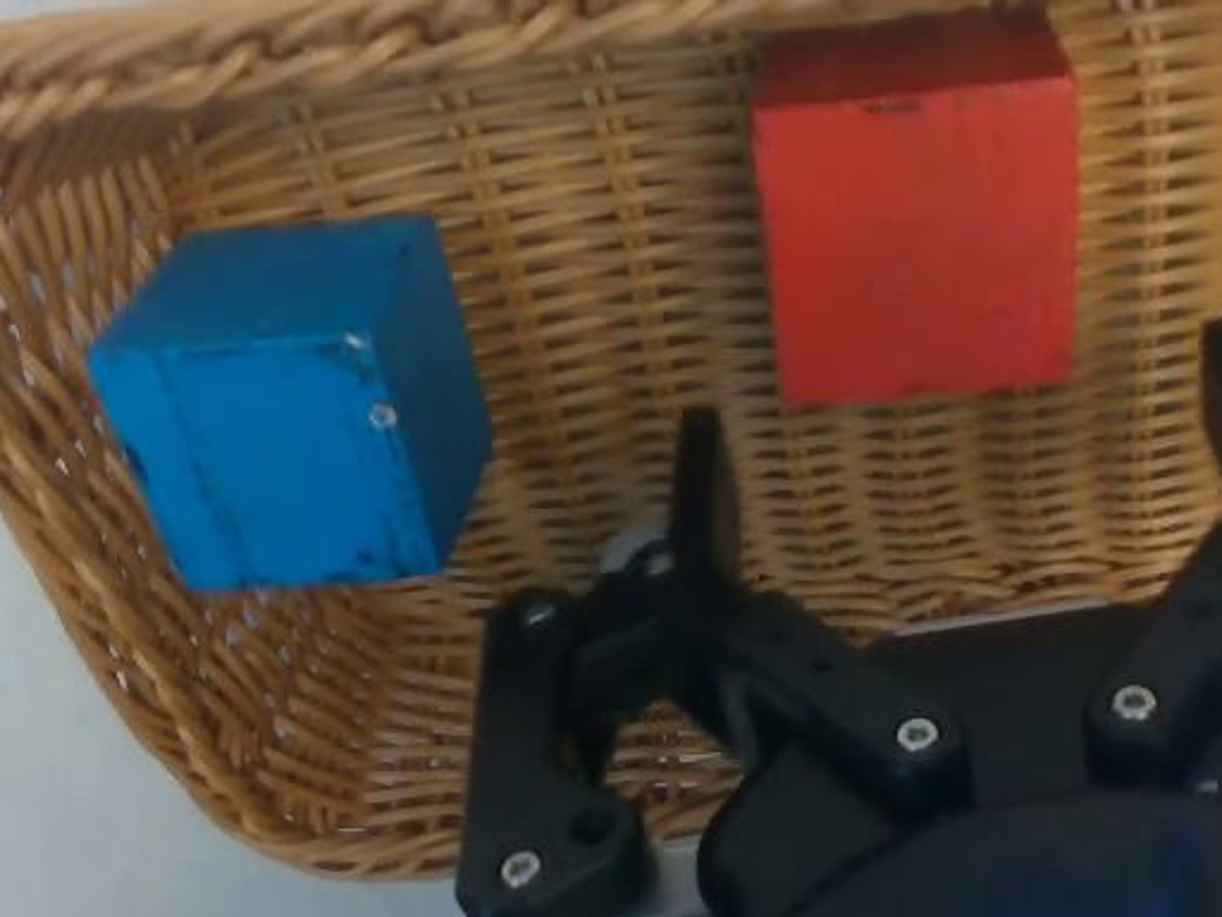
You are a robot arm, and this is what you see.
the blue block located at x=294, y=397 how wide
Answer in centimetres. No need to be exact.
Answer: around 7 cm
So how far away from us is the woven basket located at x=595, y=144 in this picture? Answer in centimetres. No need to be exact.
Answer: around 27 cm
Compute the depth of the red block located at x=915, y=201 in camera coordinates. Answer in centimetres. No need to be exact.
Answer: around 23 cm
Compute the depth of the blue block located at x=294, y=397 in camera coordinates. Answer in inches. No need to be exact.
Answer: around 9 in
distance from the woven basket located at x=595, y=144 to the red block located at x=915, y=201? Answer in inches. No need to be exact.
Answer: around 3 in
